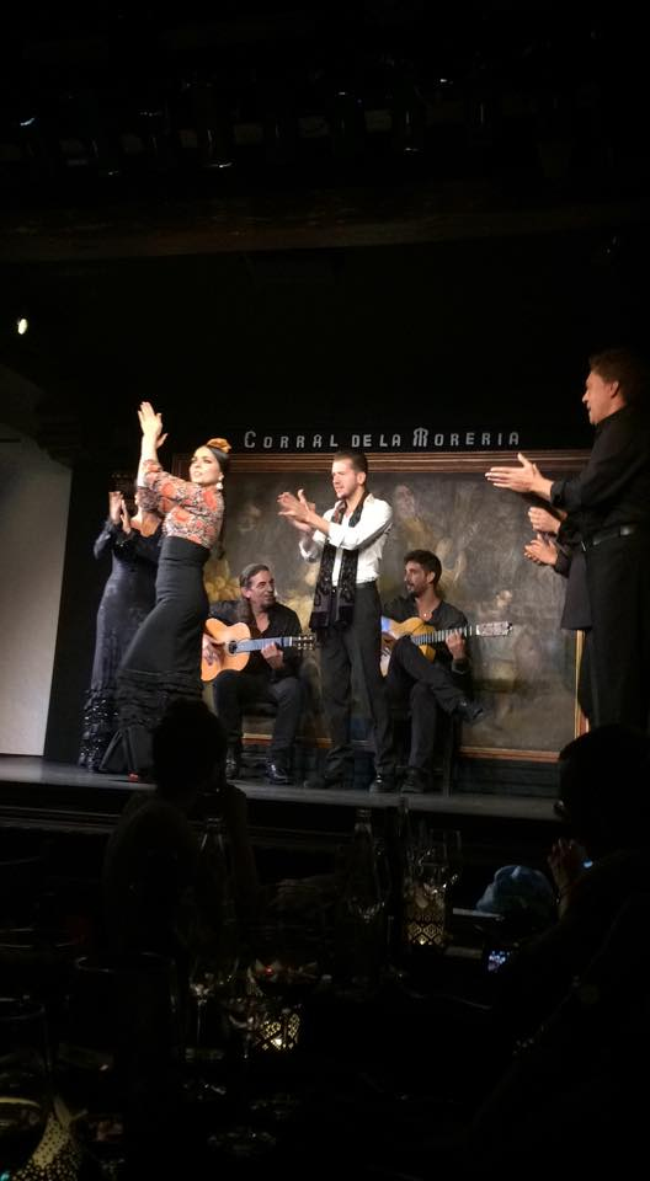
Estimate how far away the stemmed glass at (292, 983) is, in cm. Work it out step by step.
Endpoints: (312, 877), (274, 1087)
Real size ≈ 25.9 cm
Size in the image = sqrt((312 - 274)^2 + (1087 - 877)^2) = 213 px
Focal length ≈ 1050 px
Depth = focal length * real size / size in the image = 1050 * 25.9 / 213 = 127.7 cm
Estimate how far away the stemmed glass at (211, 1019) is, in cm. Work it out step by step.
Endpoints: (216, 959), (200, 1100)
Real size ≈ 16.6 cm
Size in the image = sqrt((216 - 200)^2 + (1100 - 959)^2) = 142 px
Depth = focal length * real size / size in the image = 1050 * 16.6 / 142 = 122.7 cm
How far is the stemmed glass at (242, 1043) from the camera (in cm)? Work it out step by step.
Endpoints: (249, 965), (242, 1158)
Real size ≈ 20.1 cm
Size in the image = sqrt((249 - 242)^2 + (1158 - 965)^2) = 193 px
Depth = focal length * real size / size in the image = 1050 * 20.1 / 193 = 109.4 cm
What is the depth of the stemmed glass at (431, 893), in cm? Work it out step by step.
Endpoints: (436, 827), (425, 948)
Real size ≈ 23.8 cm
Size in the image = sqrt((436 - 425)^2 + (948 - 827)^2) = 121 px
Depth = focal length * real size / size in the image = 1050 * 23.8 / 121 = 206.5 cm
